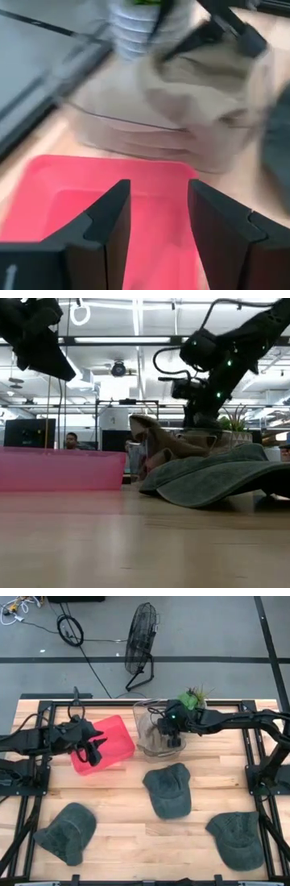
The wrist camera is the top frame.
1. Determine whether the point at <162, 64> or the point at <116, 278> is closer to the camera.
the point at <116, 278>
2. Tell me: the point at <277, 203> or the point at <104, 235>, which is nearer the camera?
the point at <104, 235>
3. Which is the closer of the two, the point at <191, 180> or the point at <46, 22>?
the point at <191, 180>
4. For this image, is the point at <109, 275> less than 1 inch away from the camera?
no
